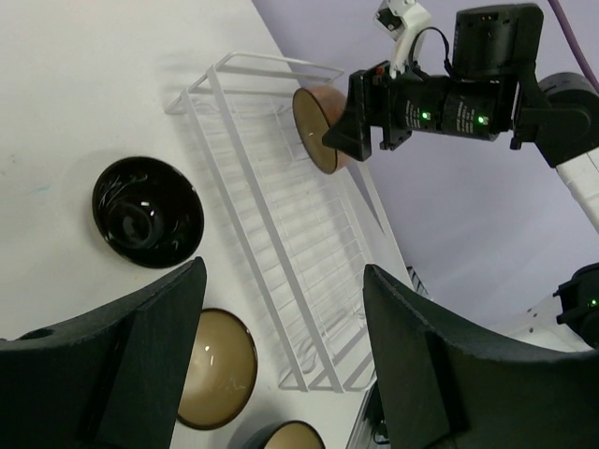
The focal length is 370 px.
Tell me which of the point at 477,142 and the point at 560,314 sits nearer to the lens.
the point at 560,314
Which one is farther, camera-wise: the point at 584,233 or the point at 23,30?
the point at 584,233
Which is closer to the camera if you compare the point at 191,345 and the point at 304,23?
the point at 191,345
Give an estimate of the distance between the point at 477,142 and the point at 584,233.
26.3 cm
